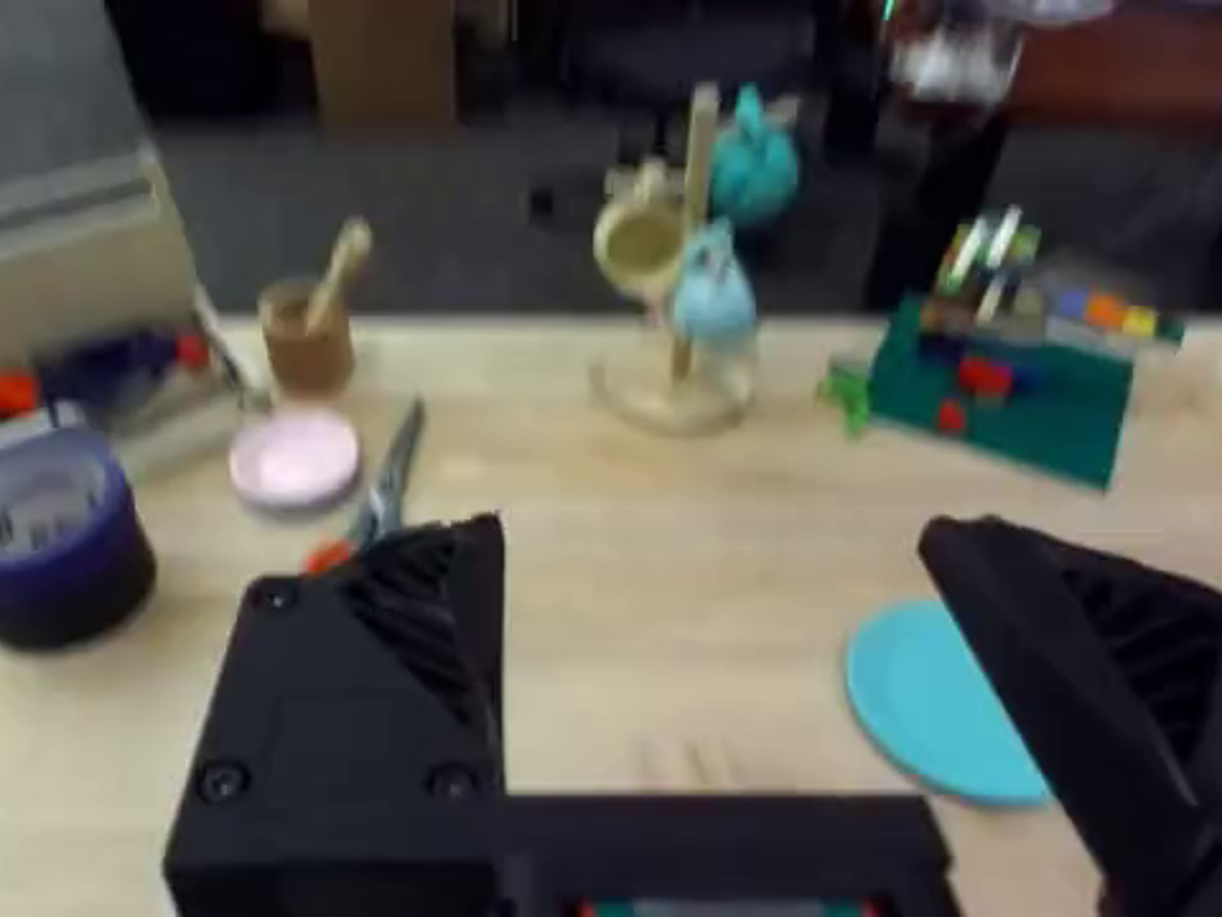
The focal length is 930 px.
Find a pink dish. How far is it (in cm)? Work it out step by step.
Pixel: (294, 454)
Edge pixels: (230, 459), (357, 459)
Size in the image = 357 - 230 = 127 px
Actual size ≈ 7.9 cm
Distance = focal length × actual size / size in the image = 930 × 7.9 / 127 = 57.9 cm
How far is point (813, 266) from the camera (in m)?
2.397
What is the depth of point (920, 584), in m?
0.516
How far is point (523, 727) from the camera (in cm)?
45.6
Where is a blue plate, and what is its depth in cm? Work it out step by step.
Pixel: (933, 717)
Edge pixels: (876, 618), (982, 804)
Size in the image = √((982 - 876)² + (804 - 618)²) = 214 px
Actual size ≈ 10.3 cm
Distance = focal length × actual size / size in the image = 930 × 10.3 / 214 = 44.8 cm
